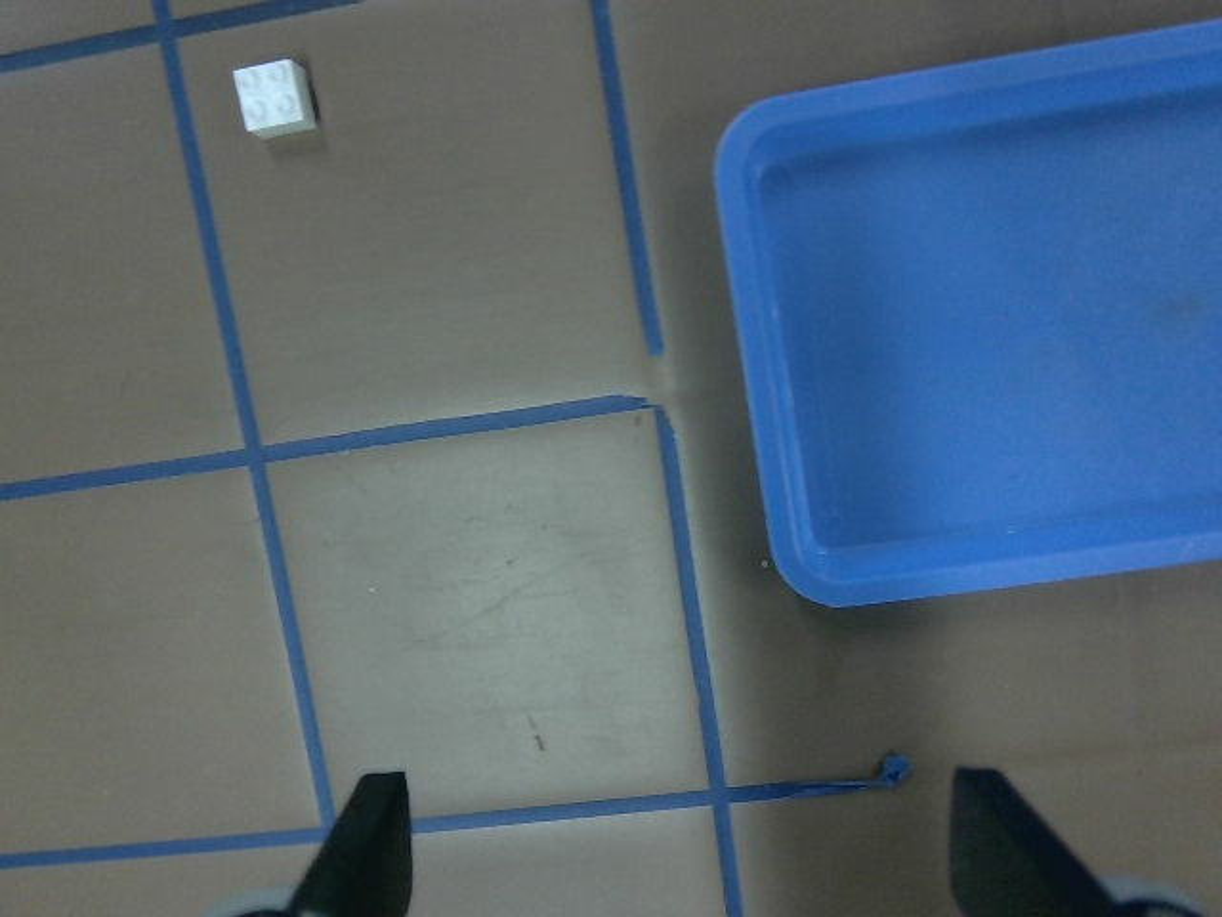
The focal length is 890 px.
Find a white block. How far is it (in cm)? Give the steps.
Pixel: (273, 90)
Edges: (242, 106), (311, 91)
Size in pixels = √((311 − 242)² + (106 − 91)²) = 71 px
True size ≈ 3.7 cm
Distance from the camera = focal length × true size ÷ size in pixels = 890 × 3.7 ÷ 71 = 46.4 cm
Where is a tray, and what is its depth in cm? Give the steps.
Pixel: (974, 249)
Edges: (963, 65), (1034, 581)
Size in pixels = √((1034 − 963)² + (581 − 65)²) = 521 px
True size ≈ 26.4 cm
Distance from the camera = focal length × true size ÷ size in pixels = 890 × 26.4 ÷ 521 = 45.1 cm
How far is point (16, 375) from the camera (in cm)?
52.6
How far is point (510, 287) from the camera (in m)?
0.498
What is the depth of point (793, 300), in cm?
48.5
